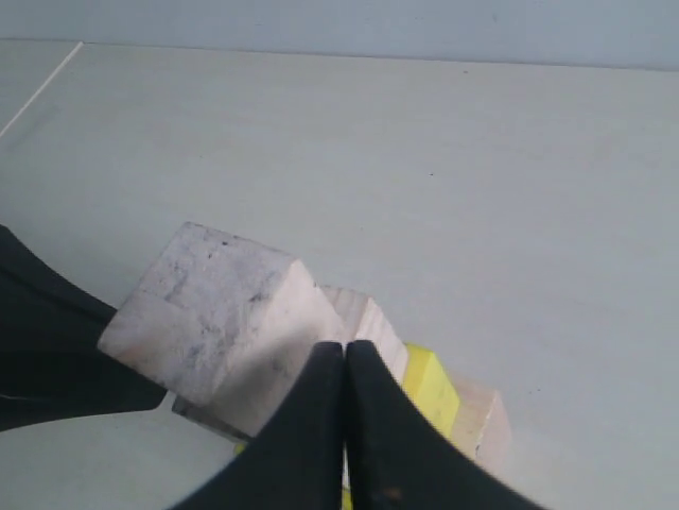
Input: Determine whether the spot at x=380, y=313 is positioned at a distance of less than 9.8 cm from the camera. True or false?
Output: false
Input: The spot at x=98, y=241 or the spot at x=593, y=470, farther from camera?
Output: The spot at x=98, y=241 is the more distant one.
Input: If I'm looking through this camera, how far away is the spot at x=371, y=176 (cm)? Roughly is fine.
Output: Approximately 43 cm.
Input: Measure the spot at x=380, y=313 to the spot at x=98, y=241, straight line. (in cm) Roughly is fine.
Output: It comes to 42 cm.
Input: Tell me: the spot at x=534, y=393 or the spot at x=654, y=92, which is nearer the camera?
Output: Going with the spot at x=534, y=393.
Input: depth of the spot at x=389, y=251
(in cm) Roughly is fine.
Output: Approximately 39 cm.
Input: How far is the spot at x=654, y=92 from the spot at x=371, y=176 (cm)? Roughly is fine.
Output: Looks like 21 cm.
Input: how far is it the spot at x=534, y=393 to the spot at x=593, y=470
(in cm) Roughly is fine.
Output: Approximately 5 cm.
